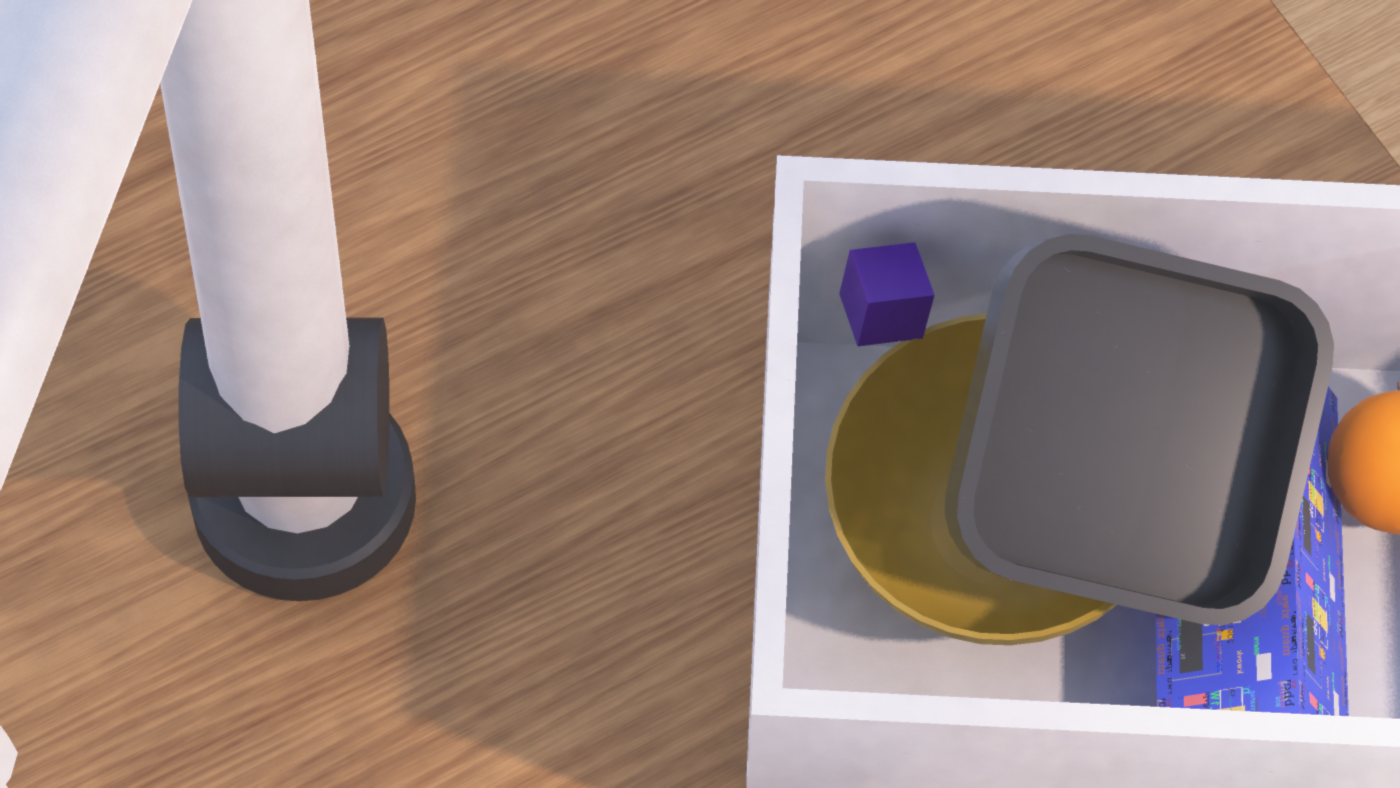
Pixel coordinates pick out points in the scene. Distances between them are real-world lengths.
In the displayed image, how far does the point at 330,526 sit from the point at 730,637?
21.3cm

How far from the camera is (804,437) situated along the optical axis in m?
1.926

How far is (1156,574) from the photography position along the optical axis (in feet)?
5.843

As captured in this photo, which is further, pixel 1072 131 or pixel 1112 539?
pixel 1072 131

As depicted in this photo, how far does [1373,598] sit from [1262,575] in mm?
160

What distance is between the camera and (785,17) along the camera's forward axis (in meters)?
2.052

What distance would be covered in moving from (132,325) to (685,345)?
0.973 ft

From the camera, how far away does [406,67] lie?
6.673 feet

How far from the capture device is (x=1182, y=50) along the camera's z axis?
6.710 feet

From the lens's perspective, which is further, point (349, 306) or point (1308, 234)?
point (349, 306)

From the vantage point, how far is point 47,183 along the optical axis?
135.0 centimetres

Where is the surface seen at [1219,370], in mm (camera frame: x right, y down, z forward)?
(254, -11, 1783)

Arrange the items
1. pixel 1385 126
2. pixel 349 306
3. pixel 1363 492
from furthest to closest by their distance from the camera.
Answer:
pixel 1385 126
pixel 349 306
pixel 1363 492

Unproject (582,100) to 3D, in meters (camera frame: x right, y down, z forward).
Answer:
(-0.065, -0.163, 2.025)

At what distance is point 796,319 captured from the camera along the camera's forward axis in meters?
1.768

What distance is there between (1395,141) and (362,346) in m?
1.353

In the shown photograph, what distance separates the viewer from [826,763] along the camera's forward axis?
172.0 centimetres
